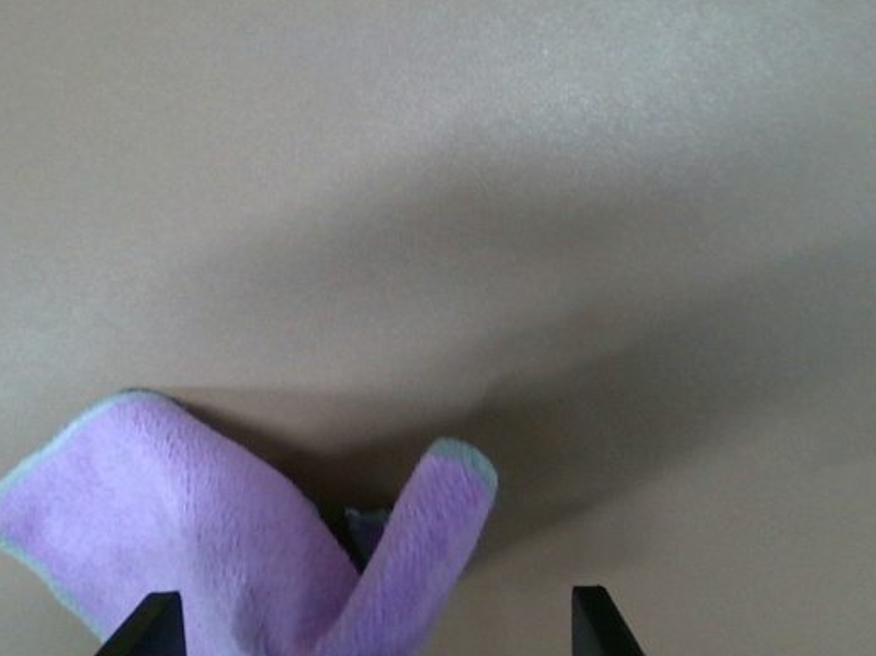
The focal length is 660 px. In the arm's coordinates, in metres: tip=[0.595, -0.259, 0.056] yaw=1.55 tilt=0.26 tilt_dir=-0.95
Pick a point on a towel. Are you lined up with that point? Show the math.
Towel: pixel (142, 500)
Spot straight below the gripper: (393, 569)
Offset right in the picture: about -0.105 m
Offset up in the picture: about -0.012 m, after correcting for the viewing angle (in raw pixels, the point is above the landing spot)
Picture right, in the arm's axes = (cos(yaw), sin(yaw)) = (cos(1.55), sin(1.55)) = (0.021, 1.000)
Picture up, in the arm's axes = (-sin(yaw), cos(yaw)) = (-1.000, 0.021)
Move = offset right * picture right + offset up * picture up = -0.105 * (0.021, 1.000) + (-0.012) * (-1.000, 0.021) = (0.010, -0.105) m
Target = tip + move = (0.595, -0.259) + (0.010, -0.105) = (0.605, -0.364) m
Length of the move = sqrt(0.010^2 + (-0.105)^2) = 0.105 m
Lined up (within 0.02 m)? 0.105 >= 0.02, so no
